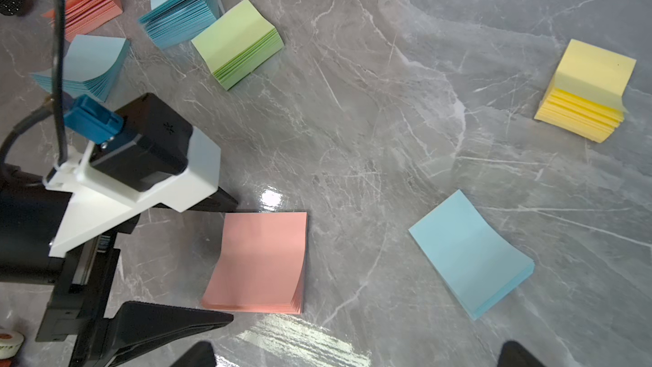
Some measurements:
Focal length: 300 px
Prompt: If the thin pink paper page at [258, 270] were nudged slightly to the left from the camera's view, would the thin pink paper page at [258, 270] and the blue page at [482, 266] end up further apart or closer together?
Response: Further apart

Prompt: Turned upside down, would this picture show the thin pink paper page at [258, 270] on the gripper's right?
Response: Yes

